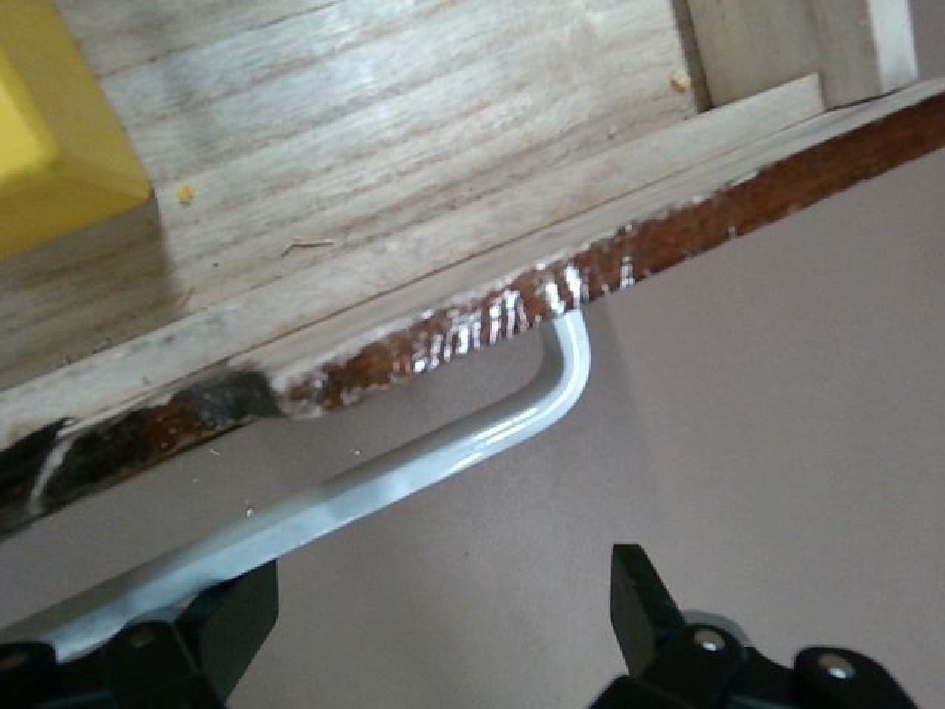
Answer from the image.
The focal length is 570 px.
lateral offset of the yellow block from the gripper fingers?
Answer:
61 mm left
